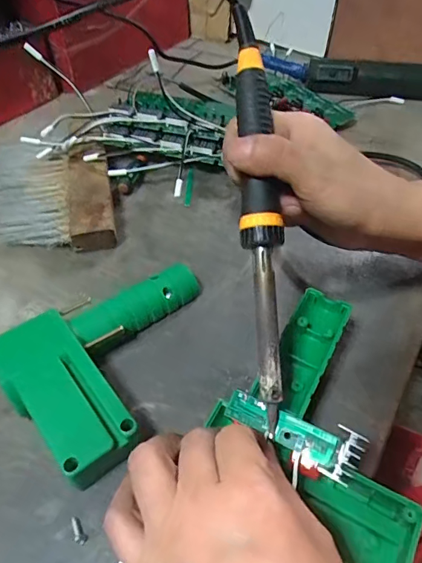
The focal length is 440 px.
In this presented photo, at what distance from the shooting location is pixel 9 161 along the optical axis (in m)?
0.46

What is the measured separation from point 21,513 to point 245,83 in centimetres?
27.3

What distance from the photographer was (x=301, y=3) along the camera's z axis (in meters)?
0.68

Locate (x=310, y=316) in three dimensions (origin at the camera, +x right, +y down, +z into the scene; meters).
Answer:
(0.070, 0.025, 0.312)

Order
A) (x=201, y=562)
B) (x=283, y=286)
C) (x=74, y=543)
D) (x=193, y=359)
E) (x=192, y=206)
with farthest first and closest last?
(x=192, y=206), (x=283, y=286), (x=193, y=359), (x=74, y=543), (x=201, y=562)

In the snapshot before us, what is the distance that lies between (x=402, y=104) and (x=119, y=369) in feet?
1.60

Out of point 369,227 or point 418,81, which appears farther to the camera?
point 418,81

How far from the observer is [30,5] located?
1.699ft

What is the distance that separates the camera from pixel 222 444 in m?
0.20

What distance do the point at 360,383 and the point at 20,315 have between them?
25.4 cm

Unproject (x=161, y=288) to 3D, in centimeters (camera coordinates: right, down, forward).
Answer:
(-3.7, 0.5, 33.3)

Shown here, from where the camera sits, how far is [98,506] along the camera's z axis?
254 millimetres

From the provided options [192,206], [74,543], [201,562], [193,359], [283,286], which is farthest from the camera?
[192,206]

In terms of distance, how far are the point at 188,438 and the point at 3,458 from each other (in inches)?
5.27

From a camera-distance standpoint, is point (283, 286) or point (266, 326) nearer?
point (266, 326)

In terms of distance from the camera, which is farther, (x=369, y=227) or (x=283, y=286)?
(x=283, y=286)

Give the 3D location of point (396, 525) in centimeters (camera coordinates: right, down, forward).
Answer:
(9.7, 12.8, 23.3)

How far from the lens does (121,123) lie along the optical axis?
18.01 inches

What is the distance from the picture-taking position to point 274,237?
0.797 feet

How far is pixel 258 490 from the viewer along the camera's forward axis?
0.17 metres

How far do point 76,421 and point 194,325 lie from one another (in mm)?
112

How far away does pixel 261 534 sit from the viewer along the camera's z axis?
16.1cm

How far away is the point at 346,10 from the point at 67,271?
707mm
